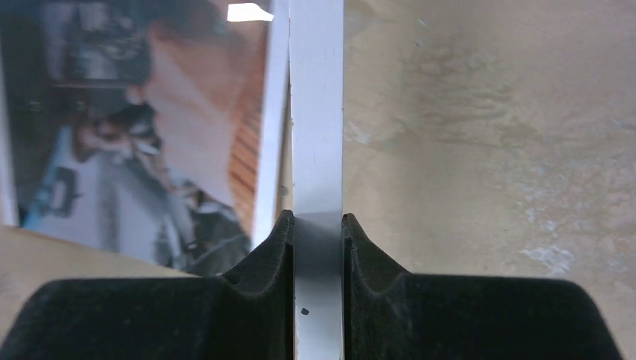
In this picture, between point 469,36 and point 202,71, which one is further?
point 202,71

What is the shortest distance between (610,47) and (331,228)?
0.654ft

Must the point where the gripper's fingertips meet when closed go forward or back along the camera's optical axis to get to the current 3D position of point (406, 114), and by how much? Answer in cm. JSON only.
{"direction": "forward", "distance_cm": 7.3}

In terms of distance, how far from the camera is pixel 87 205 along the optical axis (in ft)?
1.00

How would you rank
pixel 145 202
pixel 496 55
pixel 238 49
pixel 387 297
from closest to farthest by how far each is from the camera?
pixel 387 297 < pixel 496 55 < pixel 238 49 < pixel 145 202

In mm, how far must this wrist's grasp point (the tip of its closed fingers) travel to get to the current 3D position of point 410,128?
111

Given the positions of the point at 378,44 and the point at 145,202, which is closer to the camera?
the point at 378,44

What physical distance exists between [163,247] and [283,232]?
22.6cm

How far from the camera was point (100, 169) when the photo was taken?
0.29m

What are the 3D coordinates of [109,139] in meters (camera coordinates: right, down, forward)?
(-0.187, -0.041, 0.282)

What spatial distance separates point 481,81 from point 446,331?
0.21m

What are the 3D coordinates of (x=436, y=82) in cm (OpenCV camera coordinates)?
(7.4, -6.8, 21.4)

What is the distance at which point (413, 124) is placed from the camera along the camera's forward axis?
0.22 m

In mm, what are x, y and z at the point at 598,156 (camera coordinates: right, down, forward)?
(171, -18, 201)

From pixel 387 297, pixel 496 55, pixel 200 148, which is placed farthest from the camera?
pixel 200 148

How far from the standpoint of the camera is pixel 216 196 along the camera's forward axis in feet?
0.88

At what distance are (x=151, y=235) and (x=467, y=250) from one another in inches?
10.51

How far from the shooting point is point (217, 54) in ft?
0.80

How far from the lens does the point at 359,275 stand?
8.1cm

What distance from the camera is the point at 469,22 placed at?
0.660 feet

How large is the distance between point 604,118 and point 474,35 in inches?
3.67

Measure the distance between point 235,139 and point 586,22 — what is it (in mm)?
239

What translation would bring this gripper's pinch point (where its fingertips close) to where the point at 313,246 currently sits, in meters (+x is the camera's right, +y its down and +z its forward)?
(-0.003, 0.008, -0.024)

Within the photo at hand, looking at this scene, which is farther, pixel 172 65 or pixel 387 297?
pixel 172 65

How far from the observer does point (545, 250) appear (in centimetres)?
22.0

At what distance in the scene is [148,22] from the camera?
0.25 m

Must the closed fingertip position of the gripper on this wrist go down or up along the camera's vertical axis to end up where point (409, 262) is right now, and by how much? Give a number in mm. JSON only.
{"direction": "down", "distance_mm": 43}
